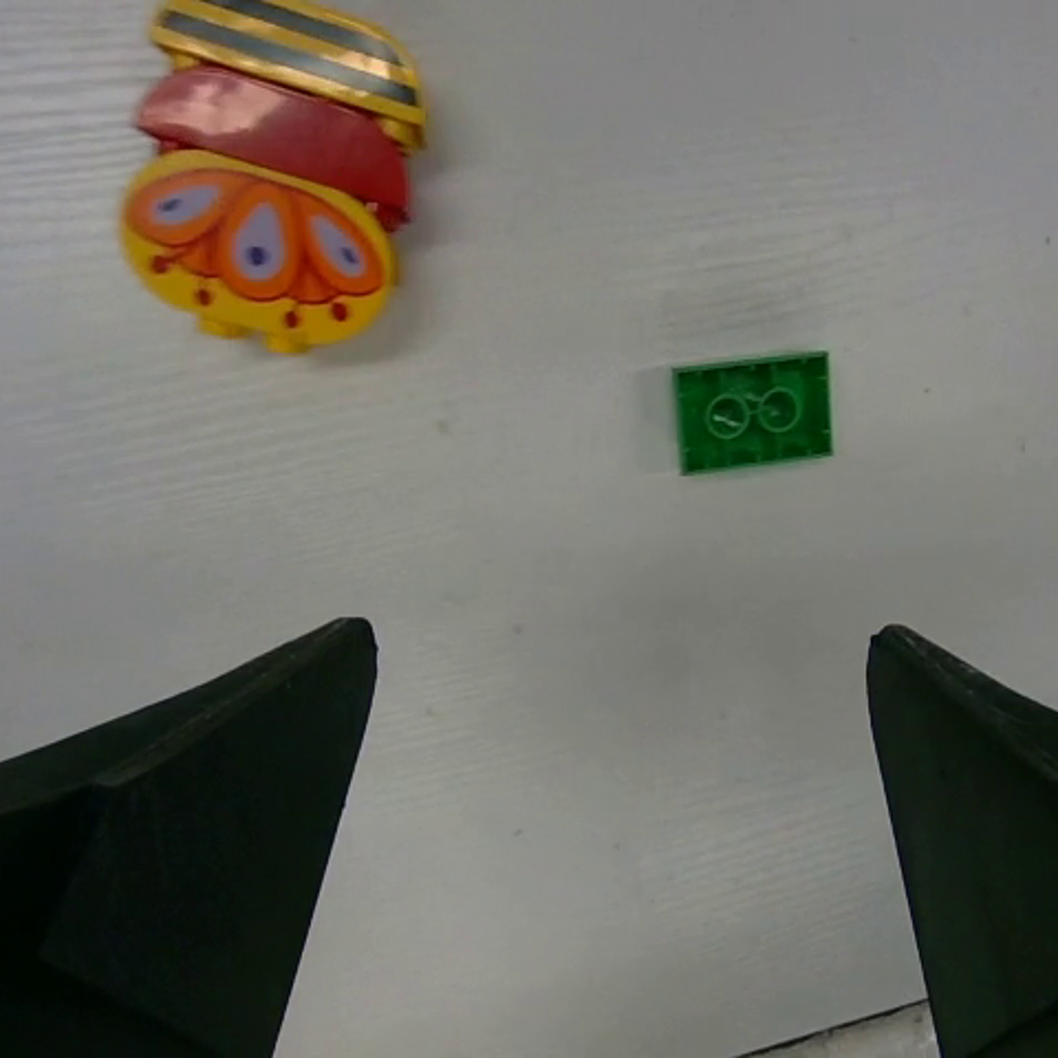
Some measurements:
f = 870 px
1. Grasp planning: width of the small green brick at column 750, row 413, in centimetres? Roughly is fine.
roughly 3cm
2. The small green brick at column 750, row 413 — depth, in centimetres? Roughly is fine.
It's 26cm away.
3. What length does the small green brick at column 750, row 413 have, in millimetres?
Best guess, 46mm.
